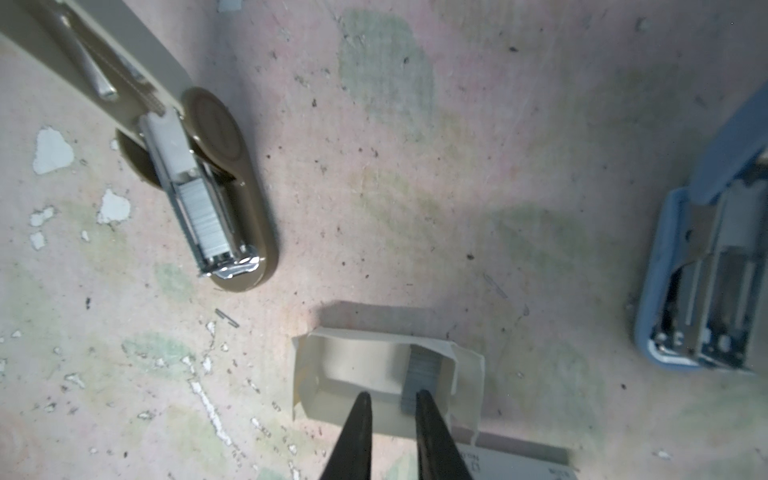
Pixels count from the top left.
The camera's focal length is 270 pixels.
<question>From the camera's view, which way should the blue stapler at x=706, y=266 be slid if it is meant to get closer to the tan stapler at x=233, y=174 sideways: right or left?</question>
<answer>left</answer>
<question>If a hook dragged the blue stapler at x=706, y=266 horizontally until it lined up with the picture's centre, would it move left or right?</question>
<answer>left</answer>
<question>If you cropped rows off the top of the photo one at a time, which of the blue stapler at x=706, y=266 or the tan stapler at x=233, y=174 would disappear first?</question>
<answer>the tan stapler</answer>
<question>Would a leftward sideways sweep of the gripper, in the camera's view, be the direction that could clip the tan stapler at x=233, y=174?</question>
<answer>yes</answer>
